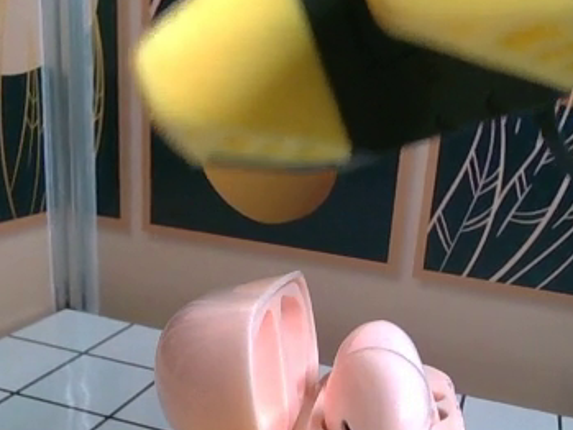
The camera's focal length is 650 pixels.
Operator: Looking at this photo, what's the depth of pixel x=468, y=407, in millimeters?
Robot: ~634 mm.
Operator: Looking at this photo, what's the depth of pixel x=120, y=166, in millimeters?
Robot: ~847 mm.
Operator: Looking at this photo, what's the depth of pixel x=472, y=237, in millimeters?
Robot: ~703 mm.
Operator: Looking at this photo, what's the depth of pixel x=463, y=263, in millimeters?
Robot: ~710 mm.
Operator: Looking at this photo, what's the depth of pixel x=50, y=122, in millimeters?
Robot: ~834 mm.
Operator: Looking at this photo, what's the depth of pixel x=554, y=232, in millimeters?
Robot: ~669 mm.
